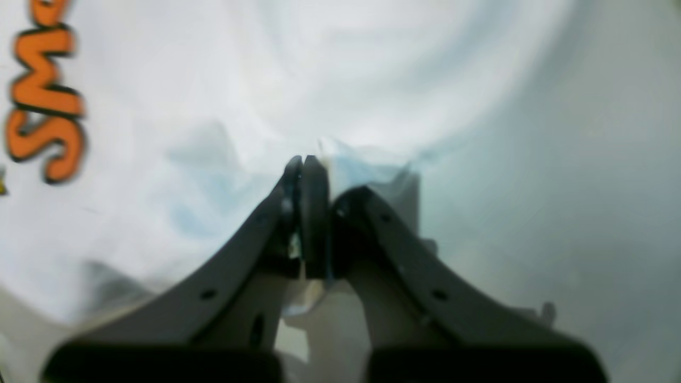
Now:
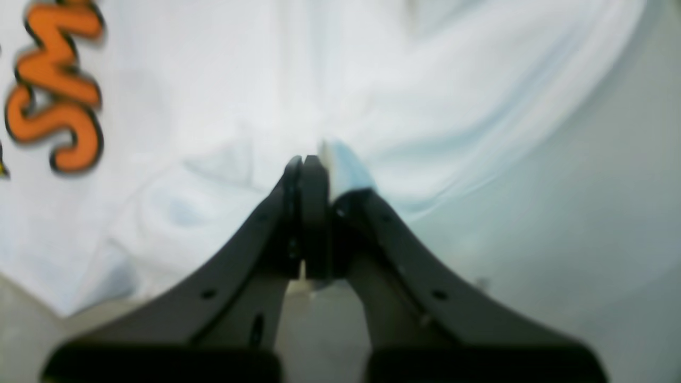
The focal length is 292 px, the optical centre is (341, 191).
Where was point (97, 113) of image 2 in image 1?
[83, 124]
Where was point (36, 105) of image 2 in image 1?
[30, 125]
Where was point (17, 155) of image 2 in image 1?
[15, 171]
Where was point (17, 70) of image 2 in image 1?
[11, 96]
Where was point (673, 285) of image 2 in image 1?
out of view
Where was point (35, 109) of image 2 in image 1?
[30, 129]
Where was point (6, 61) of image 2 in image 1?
[2, 92]
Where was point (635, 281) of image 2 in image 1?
out of view
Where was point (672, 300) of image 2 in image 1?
out of view
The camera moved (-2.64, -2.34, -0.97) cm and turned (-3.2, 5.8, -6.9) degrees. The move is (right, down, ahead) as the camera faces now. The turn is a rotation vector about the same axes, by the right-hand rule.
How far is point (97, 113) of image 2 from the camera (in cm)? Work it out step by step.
Match in image 1: (83, 124)
Lens distortion: small
With the camera's turn undone = (83, 124) rotated by (3.2, -5.8, 6.9) degrees = (32, 62)
Disparity in x = 32 - 97 = -65 px
Pixels from centre = 32 - 341 = -309 px
Depth = (focal length * move right - pixels from centre * move ahead) / disparity = (292 * (-2.64) - (-309) * (-0.97)) / (-65) = (-770.88 - 299.73) / (-65) = -1070.61 / (-65) = 16.5 cm
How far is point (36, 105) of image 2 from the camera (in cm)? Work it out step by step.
Match in image 1: (30, 125)
Lens distortion: small
With the camera's turn undone = (30, 125) rotated by (3.2, -5.8, 6.9) degrees = (-35, 53)
Disparity in x = -35 - 36 = -71 px
Pixels from centre = -35 - 341 = -376 px
Depth = (focal length * move right - pixels from centre * move ahead) / disparity = (292 * (-2.64) - (-376) * (-0.97)) / (-71) = (-770.88 - 364.72) / (-71) = -1135.6 / (-71) = 16.0 cm
